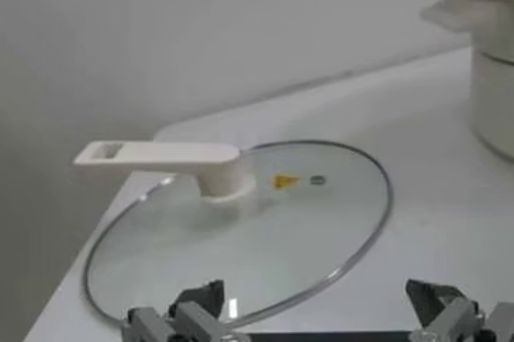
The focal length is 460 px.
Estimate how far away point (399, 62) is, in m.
0.711
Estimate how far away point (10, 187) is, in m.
0.795
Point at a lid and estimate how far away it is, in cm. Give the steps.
Pixel: (278, 241)
Edges: (86, 295), (391, 185)
Apparent span = √((391 - 86)² + (295 - 185)²) = 324 px
Physical span ≈ 27.2 cm
Depth = focal length · physical span / apparent span = 460 · 27.2 / 324 = 38.6 cm
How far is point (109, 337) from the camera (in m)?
0.328
